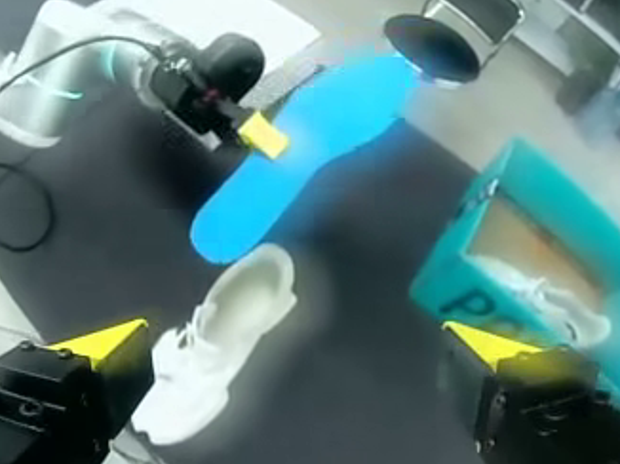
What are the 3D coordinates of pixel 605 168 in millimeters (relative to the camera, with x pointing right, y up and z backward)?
(1953, 352, -2100)

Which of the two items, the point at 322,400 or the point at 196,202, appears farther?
the point at 196,202

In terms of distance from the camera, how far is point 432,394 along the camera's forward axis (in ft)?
1.77

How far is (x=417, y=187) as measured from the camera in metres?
0.69

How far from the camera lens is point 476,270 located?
46.3 cm

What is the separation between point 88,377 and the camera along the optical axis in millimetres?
74

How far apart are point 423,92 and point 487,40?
0.77m

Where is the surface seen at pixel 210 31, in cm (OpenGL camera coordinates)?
(-17.4, 34.5, -62.0)

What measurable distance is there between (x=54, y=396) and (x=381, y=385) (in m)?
0.52

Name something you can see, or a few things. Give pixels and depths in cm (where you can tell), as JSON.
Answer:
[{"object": "shoe", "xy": [215, 339]}, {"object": "insole", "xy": [297, 151], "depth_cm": 34.2}, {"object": "teal shoebox", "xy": [533, 265], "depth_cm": 66.1}]

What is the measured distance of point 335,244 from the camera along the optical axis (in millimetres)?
612

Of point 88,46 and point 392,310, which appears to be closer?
point 88,46

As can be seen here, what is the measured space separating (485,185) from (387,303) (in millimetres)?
229

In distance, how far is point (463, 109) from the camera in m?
1.98

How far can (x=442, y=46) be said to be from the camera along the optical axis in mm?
1261

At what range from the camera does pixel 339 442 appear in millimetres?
487

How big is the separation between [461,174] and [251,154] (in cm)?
51.6

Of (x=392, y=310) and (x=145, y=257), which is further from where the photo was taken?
(x=392, y=310)
